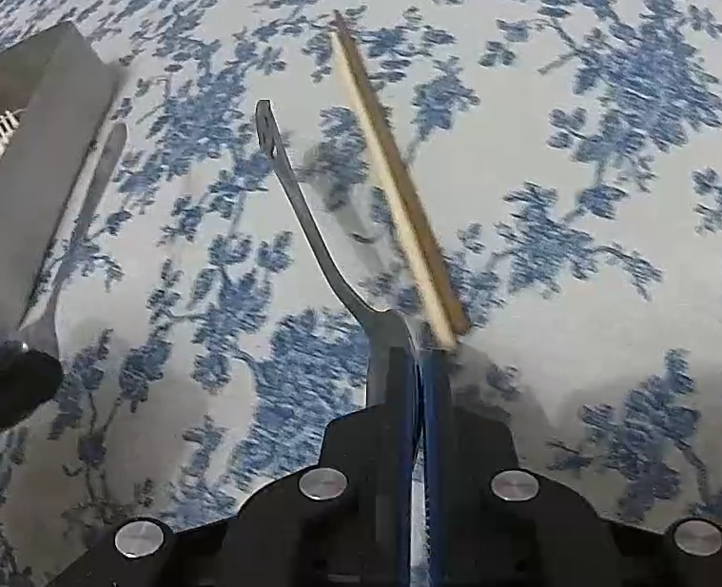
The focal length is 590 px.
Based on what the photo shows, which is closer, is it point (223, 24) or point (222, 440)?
point (222, 440)

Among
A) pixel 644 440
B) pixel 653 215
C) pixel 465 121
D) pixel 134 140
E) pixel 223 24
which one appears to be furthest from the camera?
pixel 223 24

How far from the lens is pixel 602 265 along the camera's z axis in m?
0.189

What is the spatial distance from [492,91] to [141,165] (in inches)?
7.44

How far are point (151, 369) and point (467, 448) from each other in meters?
0.173

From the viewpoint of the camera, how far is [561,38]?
24.3 cm

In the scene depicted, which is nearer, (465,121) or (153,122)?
(465,121)

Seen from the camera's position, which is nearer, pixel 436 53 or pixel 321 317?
pixel 321 317

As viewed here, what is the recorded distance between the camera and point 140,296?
0.835 ft

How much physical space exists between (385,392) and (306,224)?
0.141 m

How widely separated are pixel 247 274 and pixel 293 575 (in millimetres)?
182

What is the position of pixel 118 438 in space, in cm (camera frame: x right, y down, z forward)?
(-10.0, 6.1, 22.3)

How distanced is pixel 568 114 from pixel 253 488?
0.189 m

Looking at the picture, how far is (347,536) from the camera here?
7.8 cm

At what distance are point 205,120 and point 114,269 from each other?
0.310 feet

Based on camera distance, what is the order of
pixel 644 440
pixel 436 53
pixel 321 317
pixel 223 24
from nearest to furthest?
pixel 644 440 → pixel 321 317 → pixel 436 53 → pixel 223 24

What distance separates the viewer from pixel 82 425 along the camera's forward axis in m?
0.233

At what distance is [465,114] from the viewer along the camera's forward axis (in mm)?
240

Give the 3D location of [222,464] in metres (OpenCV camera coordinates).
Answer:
(-0.051, 0.063, 0.203)

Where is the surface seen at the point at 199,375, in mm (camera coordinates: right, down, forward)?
(-64, 33, 224)

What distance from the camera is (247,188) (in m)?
0.262

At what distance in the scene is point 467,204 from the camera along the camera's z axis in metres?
0.219

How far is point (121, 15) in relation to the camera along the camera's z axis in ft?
1.353
